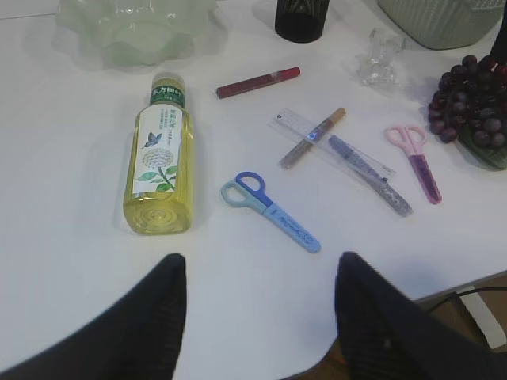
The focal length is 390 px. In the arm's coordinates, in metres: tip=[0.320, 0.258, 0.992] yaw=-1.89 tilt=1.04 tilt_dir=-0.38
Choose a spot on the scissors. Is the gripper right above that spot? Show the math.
Scissors: at (256, 199)
Spot straight below the gripper: below the picture
Gap right in the picture ≈ 0.021 m
Gap up in the picture ≈ 0.191 m
Picture right, in the arm's axes = (cos(yaw), sin(yaw)) = (cos(-1.89), sin(-1.89)) = (-0.314, -0.949)
Picture up, in the arm's axes = (-sin(yaw), cos(yaw)) = (0.949, -0.314)
Move = gap right × picture right + gap up × picture up = 0.021 × (-0.314, -0.949) + 0.191 × (0.949, -0.314) = (0.175, -0.080) m
Target = tip + move = (0.320, 0.258) + (0.175, -0.080) = (0.495, 0.178) m
Length of the move = √(0.175² + (-0.080)²) = 0.192 m
Lined up (within 0.02 m)? 0.192 ≥ 0.02, so no
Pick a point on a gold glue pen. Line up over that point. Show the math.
Gold glue pen: at (321, 130)
Spot straight below the gripper: below the picture
Gap right in the picture ≈ 0.104 m
Gap up in the picture ≈ 0.302 m
Picture right, in the arm's axes = (cos(yaw), sin(yaw)) = (cos(-1.89), sin(-1.89)) = (-0.314, -0.949)
Picture up, in the arm's axes = (-sin(yaw), cos(yaw)) = (0.949, -0.314)
Move = gap right × picture right + gap up × picture up = 0.104 × (-0.314, -0.949) + 0.302 × (0.949, -0.314) = (0.254, -0.194) m
Target = tip + move = (0.320, 0.258) + (0.254, -0.194) = (0.574, 0.064) m
Length of the move = √(0.254² + (-0.194)²) = 0.320 m
Already lined up (within 0.02 m)? 0.320 ≥ 0.02, so no
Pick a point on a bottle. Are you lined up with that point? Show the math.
Bottle: at (159, 189)
Spot straight below the gripper: below the picture
Gap right in the picture ≈ -0.071 m
Gap up in the picture ≈ 0.157 m
Picture right, in the arm's axes = (cos(yaw), sin(yaw)) = (cos(-1.89), sin(-1.89)) = (-0.314, -0.949)
Picture up, in the arm's axes = (-sin(yaw), cos(yaw)) = (0.949, -0.314)
Move = gap right × picture right + gap up × picture up = -0.071 × (-0.314, -0.949) + 0.157 × (0.949, -0.314) = (0.171, 0.018) m
Target = tip + move = (0.320, 0.258) + (0.171, 0.018) = (0.491, 0.276) m
Length of the move = √(0.171² + 0.018²) = 0.172 m
Lined up (within 0.02 m)? 0.172 ≥ 0.02, so no
